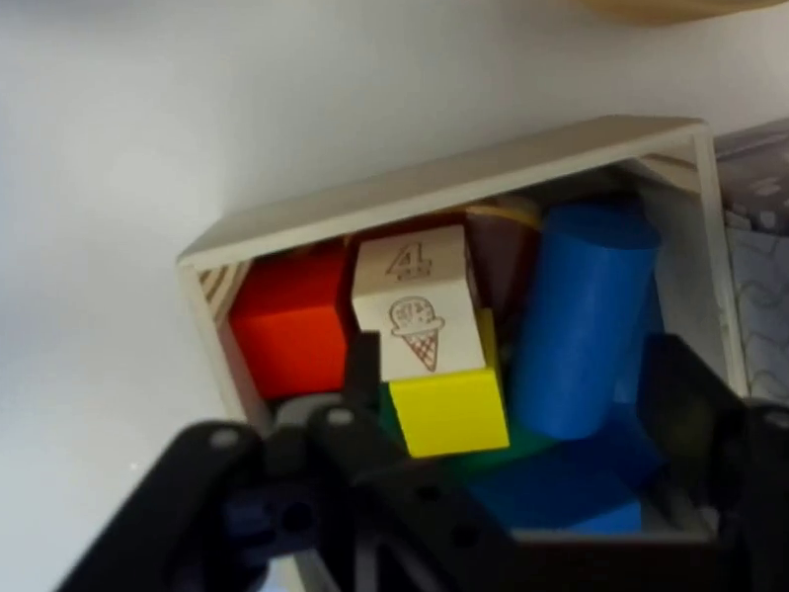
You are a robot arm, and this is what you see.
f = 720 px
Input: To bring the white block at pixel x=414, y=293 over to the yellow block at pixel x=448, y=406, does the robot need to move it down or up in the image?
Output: Down.
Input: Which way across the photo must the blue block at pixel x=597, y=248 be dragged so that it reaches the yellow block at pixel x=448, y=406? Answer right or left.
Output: Left.
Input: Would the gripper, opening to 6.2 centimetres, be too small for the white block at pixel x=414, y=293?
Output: Nope.
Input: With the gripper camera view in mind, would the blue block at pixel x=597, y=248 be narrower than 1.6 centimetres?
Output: Nope.
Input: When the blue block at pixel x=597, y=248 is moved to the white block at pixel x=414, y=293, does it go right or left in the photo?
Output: Left.
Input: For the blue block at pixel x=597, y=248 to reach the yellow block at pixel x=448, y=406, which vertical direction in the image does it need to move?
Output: Down.
